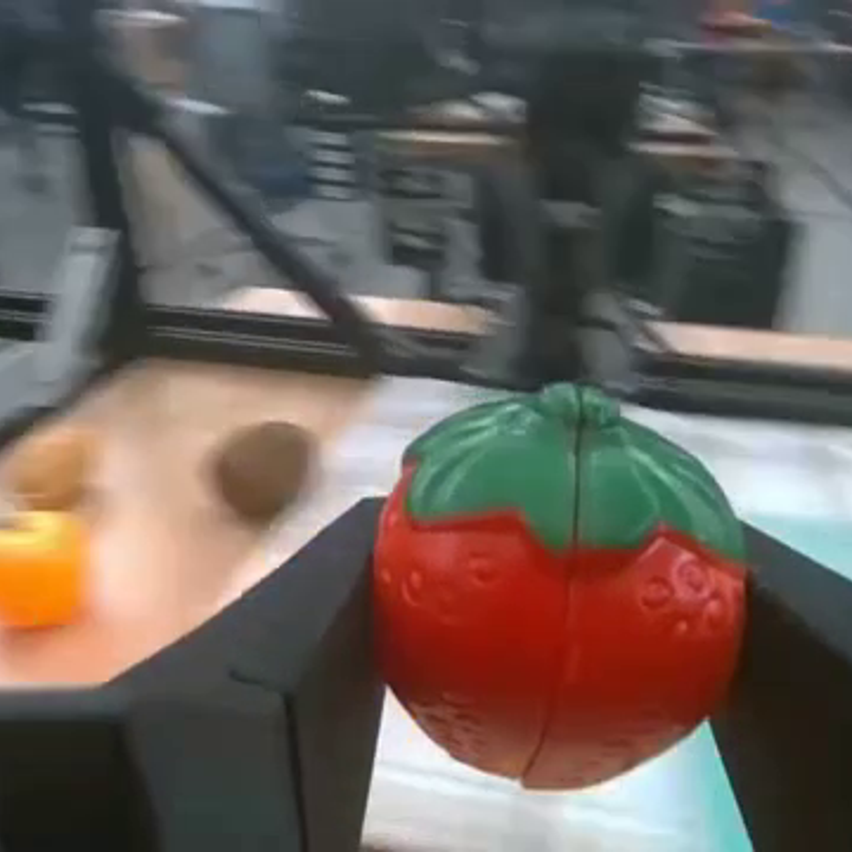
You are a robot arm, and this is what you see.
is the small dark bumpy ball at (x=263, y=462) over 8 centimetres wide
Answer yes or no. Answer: no
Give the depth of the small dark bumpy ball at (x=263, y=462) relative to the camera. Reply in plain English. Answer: The distance from the camera to the small dark bumpy ball at (x=263, y=462) is 441 millimetres.
